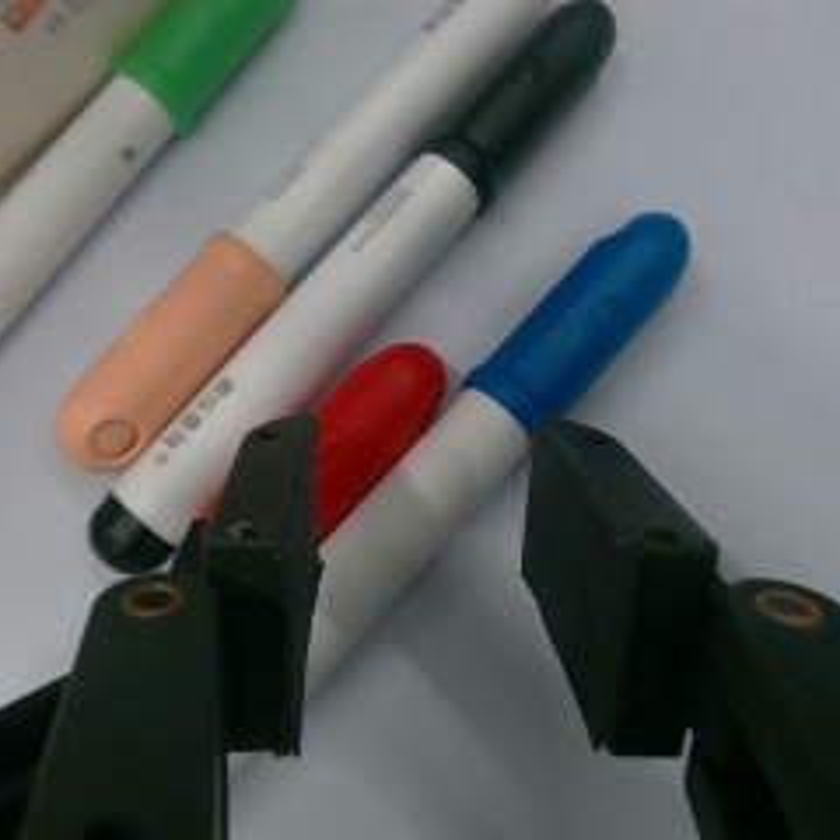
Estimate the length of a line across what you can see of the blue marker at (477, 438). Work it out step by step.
Actual size ≈ 1.3 cm
Edge pixels: (450, 413), (509, 468)
Size in the image = √((509 − 450)² + (468 − 413)²) = 81 px
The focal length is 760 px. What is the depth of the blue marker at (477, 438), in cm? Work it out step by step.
Distance = focal length × actual size / size in the image = 760 × 1.3 / 81 = 12.2 cm
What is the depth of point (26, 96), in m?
0.135
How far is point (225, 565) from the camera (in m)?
0.070
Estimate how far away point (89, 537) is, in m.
0.126
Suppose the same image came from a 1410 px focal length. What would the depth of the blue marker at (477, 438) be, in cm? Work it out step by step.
Distance = focal length × actual size / size in the image = 1410 × 1.3 / 81 = 22.6 cm
